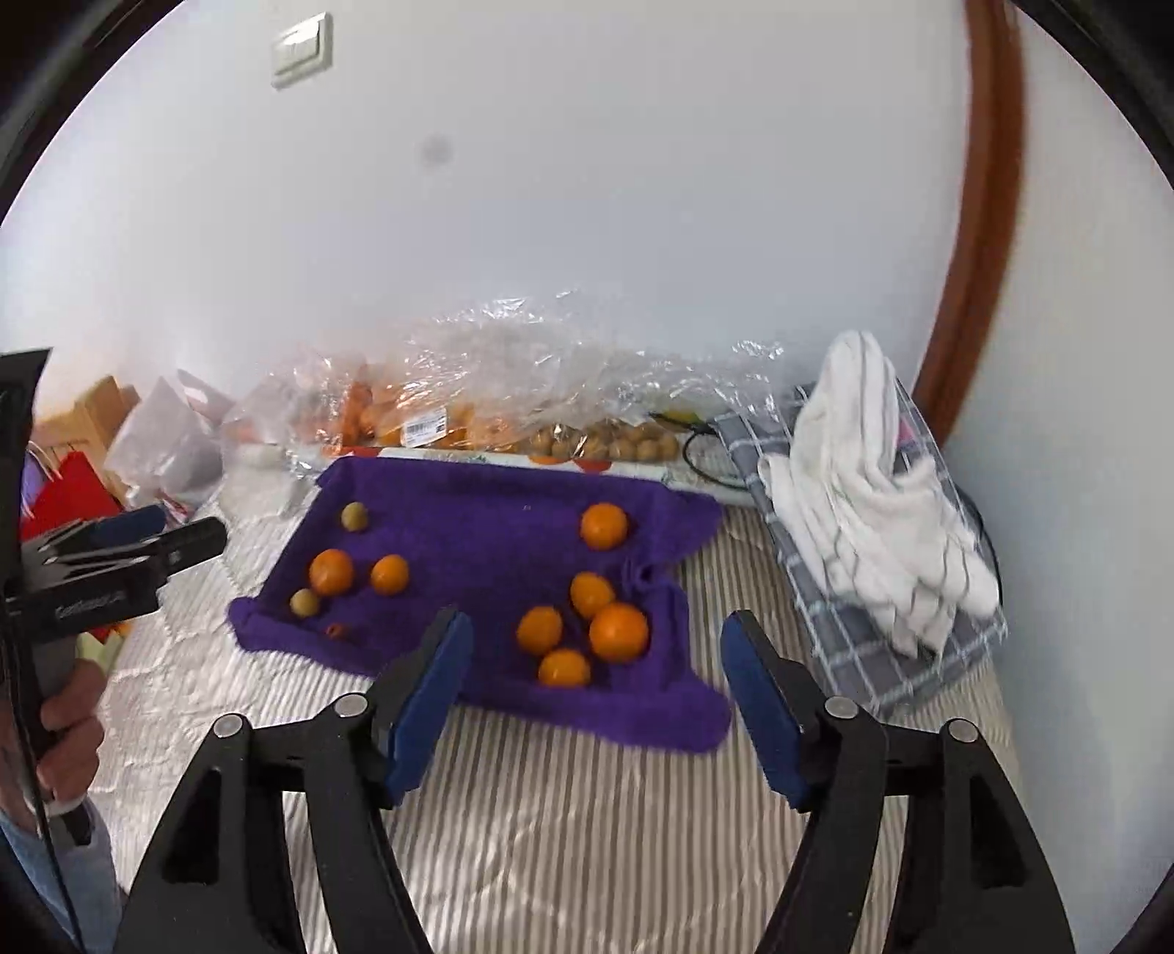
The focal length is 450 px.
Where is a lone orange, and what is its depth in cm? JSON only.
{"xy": [604, 525], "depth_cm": 37.7}
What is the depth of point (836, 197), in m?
0.359
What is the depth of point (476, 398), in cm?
47.2
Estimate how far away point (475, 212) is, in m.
0.401
